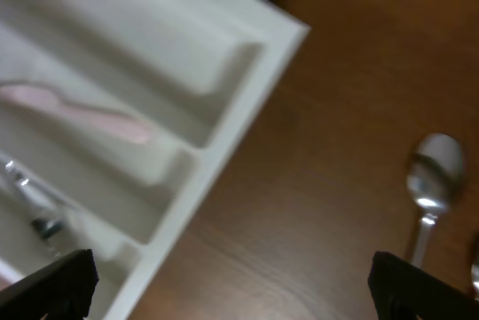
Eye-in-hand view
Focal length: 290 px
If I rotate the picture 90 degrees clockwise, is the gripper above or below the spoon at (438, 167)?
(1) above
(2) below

1

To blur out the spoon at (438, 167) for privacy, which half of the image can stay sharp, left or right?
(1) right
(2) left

2

